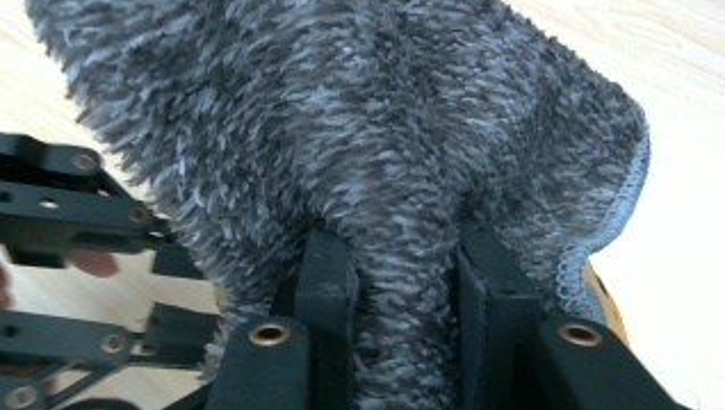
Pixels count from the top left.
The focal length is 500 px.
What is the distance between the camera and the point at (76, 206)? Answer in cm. ~16.2 centimeters.
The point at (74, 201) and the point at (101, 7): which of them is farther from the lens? The point at (74, 201).
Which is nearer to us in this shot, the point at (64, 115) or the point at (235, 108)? The point at (235, 108).
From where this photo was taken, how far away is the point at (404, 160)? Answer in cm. ~9.1 centimeters.
